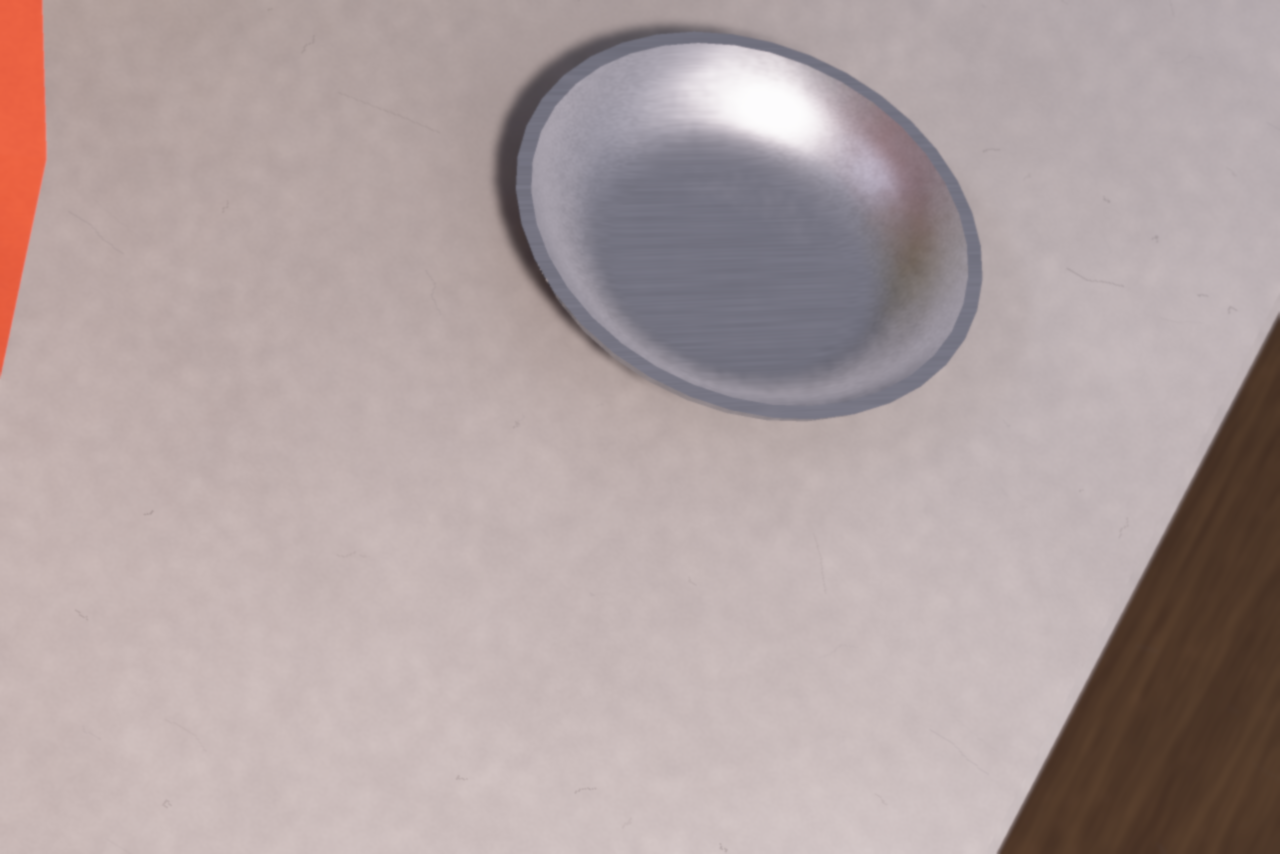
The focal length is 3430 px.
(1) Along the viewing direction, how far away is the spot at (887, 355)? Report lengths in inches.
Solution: 26.2
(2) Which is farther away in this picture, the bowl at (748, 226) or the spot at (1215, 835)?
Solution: spot at (1215, 835)
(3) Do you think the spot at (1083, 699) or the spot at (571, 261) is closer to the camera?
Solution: spot at (571, 261)
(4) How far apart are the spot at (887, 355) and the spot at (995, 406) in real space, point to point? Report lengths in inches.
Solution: 1.1
